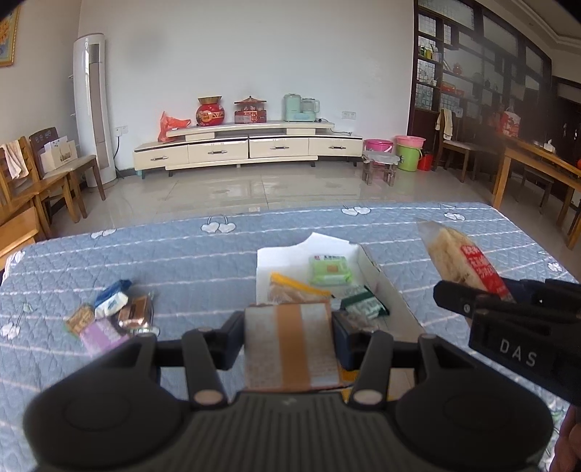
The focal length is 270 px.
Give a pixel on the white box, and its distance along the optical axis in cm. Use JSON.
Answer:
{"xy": [276, 258], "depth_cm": 39.9}

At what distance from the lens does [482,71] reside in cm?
215.4

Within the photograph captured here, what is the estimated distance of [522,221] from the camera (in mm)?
1768

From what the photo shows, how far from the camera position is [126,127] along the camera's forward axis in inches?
83.54

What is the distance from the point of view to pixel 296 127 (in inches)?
90.98

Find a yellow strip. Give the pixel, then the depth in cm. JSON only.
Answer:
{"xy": [295, 285], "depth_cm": 31.8}

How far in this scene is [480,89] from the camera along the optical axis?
89.97 inches

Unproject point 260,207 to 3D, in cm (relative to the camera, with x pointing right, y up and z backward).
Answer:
(-19.3, 31.7, -178.4)

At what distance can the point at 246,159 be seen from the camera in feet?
7.757

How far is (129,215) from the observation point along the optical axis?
5.556 feet

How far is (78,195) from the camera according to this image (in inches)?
60.83

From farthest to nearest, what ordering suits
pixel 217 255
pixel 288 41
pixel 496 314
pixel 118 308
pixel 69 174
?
pixel 288 41 > pixel 69 174 > pixel 217 255 > pixel 118 308 > pixel 496 314

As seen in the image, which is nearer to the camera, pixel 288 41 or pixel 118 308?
pixel 118 308

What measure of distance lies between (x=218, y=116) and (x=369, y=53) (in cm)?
162.2

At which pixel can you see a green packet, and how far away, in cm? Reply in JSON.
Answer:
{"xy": [329, 269], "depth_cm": 36.3}

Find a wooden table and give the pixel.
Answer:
(536, 159)

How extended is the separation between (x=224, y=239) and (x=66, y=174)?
1.806 meters

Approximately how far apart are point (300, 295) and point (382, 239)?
25.0 cm

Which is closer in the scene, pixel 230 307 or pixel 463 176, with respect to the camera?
pixel 230 307

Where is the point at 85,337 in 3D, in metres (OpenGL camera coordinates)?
(-0.241, -0.097, -0.244)

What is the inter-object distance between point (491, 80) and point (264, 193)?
3.328 meters
